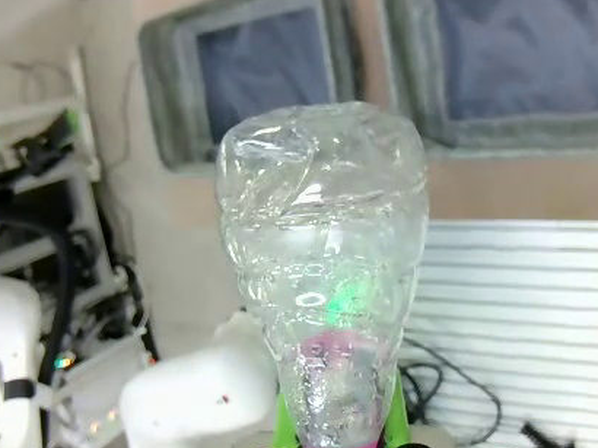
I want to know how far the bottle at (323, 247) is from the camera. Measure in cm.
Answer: Roughly 10.7 centimeters
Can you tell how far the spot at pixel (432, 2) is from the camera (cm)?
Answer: Roughly 55.5 centimeters
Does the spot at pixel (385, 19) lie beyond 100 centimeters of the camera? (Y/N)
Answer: N
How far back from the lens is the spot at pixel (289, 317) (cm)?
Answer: Roughly 11.1 centimeters
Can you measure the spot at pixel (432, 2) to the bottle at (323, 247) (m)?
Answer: Roughly 0.535 meters
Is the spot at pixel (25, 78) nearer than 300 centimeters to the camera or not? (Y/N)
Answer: Y
